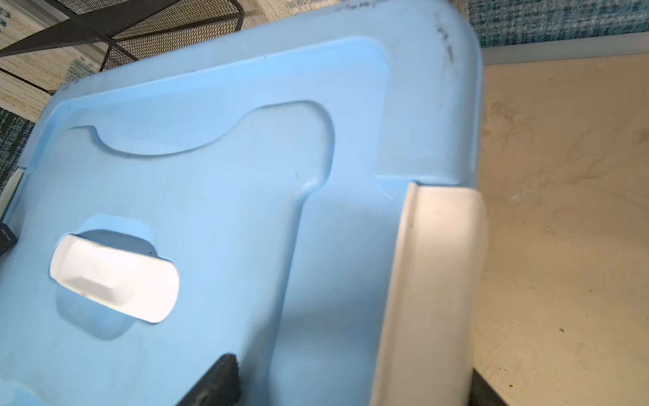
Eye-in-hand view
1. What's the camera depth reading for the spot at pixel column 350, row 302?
Approximately 8.2 cm.
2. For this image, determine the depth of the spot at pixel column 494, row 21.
The camera is 28.2 cm from the spot at pixel column 494, row 21.
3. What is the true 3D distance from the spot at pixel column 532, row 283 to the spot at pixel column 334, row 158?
I get 19.0 cm.
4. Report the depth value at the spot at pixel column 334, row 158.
Roughly 10.2 cm.
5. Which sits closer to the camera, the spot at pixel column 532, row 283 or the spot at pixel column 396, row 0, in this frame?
The spot at pixel column 396, row 0 is closest.
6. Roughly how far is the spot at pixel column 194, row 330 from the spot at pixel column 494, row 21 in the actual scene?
It's about 34.6 cm.
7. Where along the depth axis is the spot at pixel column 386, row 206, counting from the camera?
The camera is 8.7 cm from the spot at pixel column 386, row 206.
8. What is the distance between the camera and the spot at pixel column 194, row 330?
Estimated at 10.9 cm.
